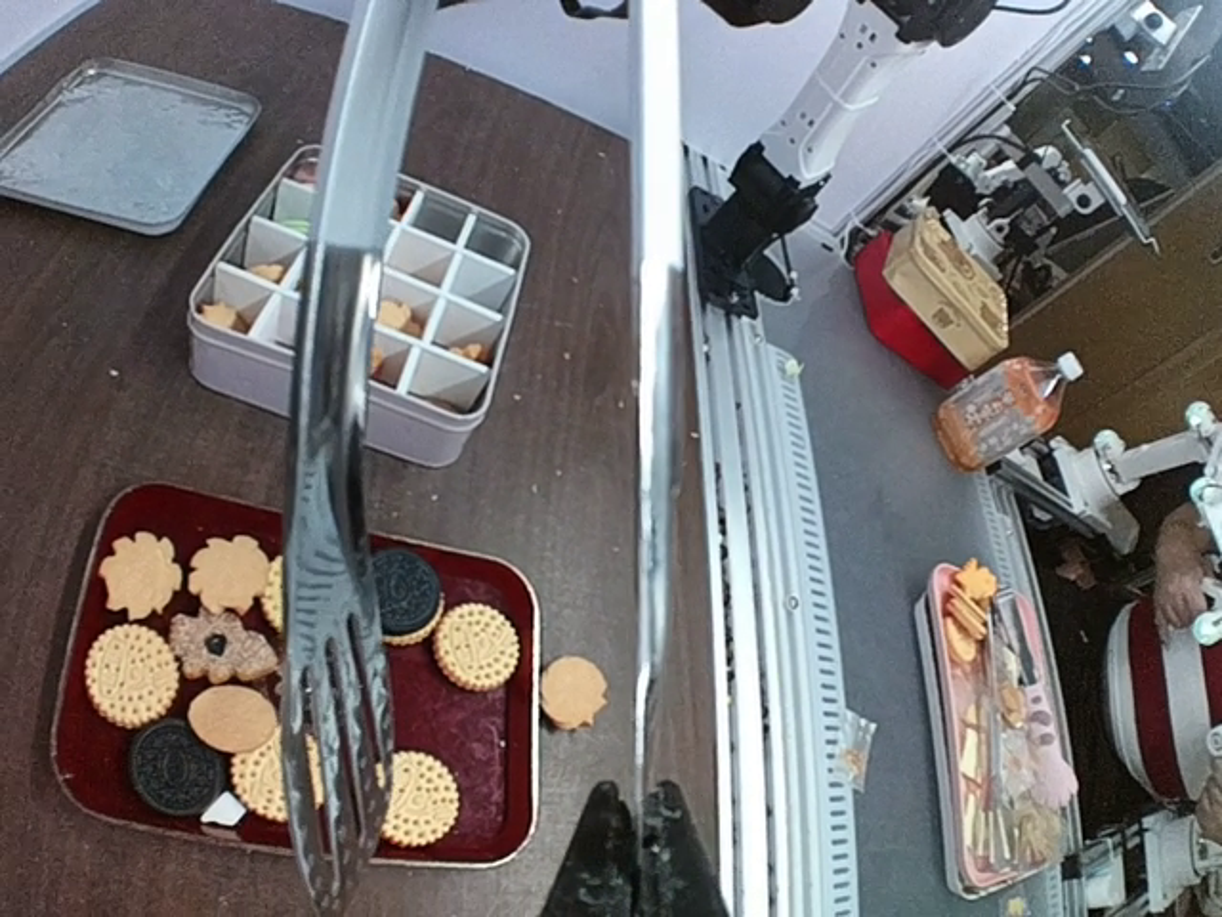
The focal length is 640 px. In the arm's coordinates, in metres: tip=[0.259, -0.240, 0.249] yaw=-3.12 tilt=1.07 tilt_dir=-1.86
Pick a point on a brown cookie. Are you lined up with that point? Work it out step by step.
Brown cookie: at (226, 581)
Where the gripper would land, going straight down: (394, 811)
Gap right in the image ≈ -0.101 m
Gap up in the image ≈ 0.094 m
Image right, in the arm's axes = (cos(yaw), sin(yaw)) = (cos(-3.12), sin(-3.12)) = (-1.000, -0.022)
Image up, in the arm's axes = (-sin(yaw), cos(yaw)) = (0.022, -1.000)
Move = gap right × image right + gap up × image up = -0.101 × (-1.000, -0.022) + 0.094 × (0.022, -1.000) = (0.103, -0.092) m
Goal = tip + move = (0.259, -0.240) + (0.103, -0.092) = (0.362, -0.332) m
Distance to move = √(0.103² + (-0.092)²) = 0.138 m
Lined up (within 0.02 m)? 0.138 ≥ 0.02, so no
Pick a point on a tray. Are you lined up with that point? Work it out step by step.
Tray: at (485, 734)
Where the gripper would land, going straight down: (394, 811)
Gap right in the image ≈ 0.048 m
Gap up in the image ≈ 0.048 m
Image right, in the arm's axes = (cos(yaw), sin(yaw)) = (cos(-3.12), sin(-3.12)) = (-1.000, -0.022)
Image up, in the arm's axes = (-sin(yaw), cos(yaw)) = (0.022, -1.000)
Move = gap right × image right + gap up × image up = 0.048 × (-1.000, -0.022) + 0.048 × (0.022, -1.000) = (-0.047, -0.049) m
Goal = tip + move = (0.259, -0.240) + (-0.047, -0.049) = (0.212, -0.289) m
Distance to move = √((-0.047)² + (-0.049)²) = 0.068 m
Lined up (within 0.02 m)? 0.068 ≥ 0.02, so no
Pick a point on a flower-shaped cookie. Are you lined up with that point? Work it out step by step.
Flower-shaped cookie: at (142, 574)
Where the gripper would land, going straight down: (394, 811)
Gap right in the image ≈ -0.144 m
Gap up in the image ≈ 0.085 m
Image right, in the arm's axes = (cos(yaw), sin(yaw)) = (cos(-3.12), sin(-3.12)) = (-1.000, -0.022)
Image up, in the arm's axes = (-sin(yaw), cos(yaw)) = (0.022, -1.000)
Move = gap right × image right + gap up × image up = -0.144 × (-1.000, -0.022) + 0.085 × (0.022, -1.000) = (0.146, -0.082) m
Goal = tip + move = (0.259, -0.240) + (0.146, -0.082) = (0.405, -0.322) m
Distance to move = √(0.146² + (-0.082)²) = 0.167 m
Lined up (within 0.02 m)? 0.167 ≥ 0.02, so no
